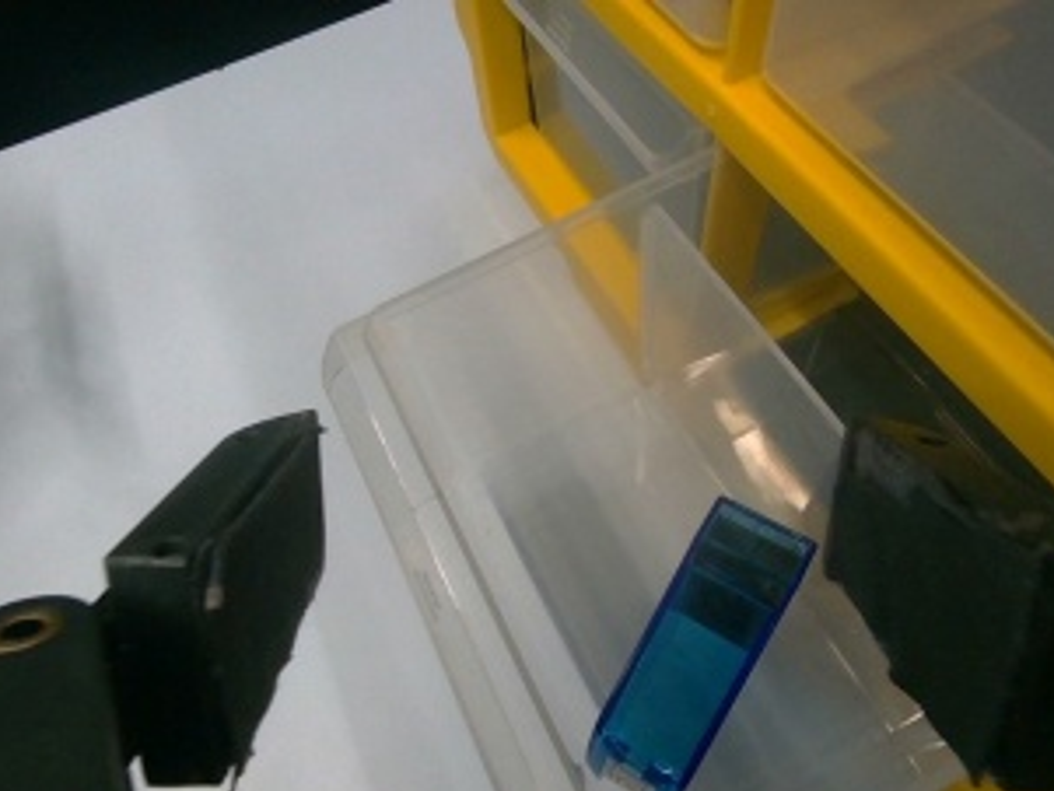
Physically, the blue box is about 55 millimetres in length.
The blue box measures 20 millimetres across.
